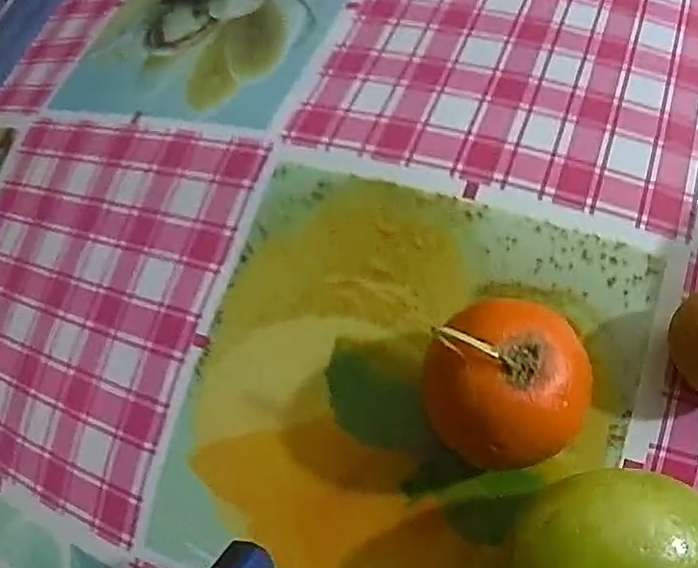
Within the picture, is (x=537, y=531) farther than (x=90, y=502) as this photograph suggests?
No

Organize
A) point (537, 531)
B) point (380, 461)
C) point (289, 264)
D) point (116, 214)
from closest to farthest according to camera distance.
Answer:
point (537, 531)
point (380, 461)
point (289, 264)
point (116, 214)

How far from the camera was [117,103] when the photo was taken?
0.205 m

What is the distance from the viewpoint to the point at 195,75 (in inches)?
7.83

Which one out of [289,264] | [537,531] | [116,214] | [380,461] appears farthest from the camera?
[116,214]

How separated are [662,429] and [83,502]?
16.0 centimetres

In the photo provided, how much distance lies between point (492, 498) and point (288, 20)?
171mm

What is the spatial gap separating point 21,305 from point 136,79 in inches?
3.52

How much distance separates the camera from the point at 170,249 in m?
0.175

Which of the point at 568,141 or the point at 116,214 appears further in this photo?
the point at 116,214

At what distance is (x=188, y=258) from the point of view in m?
0.172

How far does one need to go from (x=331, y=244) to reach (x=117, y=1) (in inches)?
6.90

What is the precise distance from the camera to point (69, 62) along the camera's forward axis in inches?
8.91

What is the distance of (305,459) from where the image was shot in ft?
0.465

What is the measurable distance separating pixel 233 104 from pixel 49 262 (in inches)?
3.18

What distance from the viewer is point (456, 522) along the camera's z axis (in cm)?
12.7

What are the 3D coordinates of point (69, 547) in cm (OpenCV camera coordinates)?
(-8.8, 7.1, 14.9)

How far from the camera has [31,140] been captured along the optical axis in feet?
0.700

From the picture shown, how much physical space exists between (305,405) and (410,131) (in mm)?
82

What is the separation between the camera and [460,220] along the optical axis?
0.504 ft

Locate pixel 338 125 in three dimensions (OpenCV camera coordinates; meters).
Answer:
(-0.005, -0.047, 0.174)

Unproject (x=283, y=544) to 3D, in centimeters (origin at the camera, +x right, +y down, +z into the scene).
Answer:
(-1.9, 6.2, 13.5)

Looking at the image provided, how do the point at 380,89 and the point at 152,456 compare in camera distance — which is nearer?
the point at 152,456
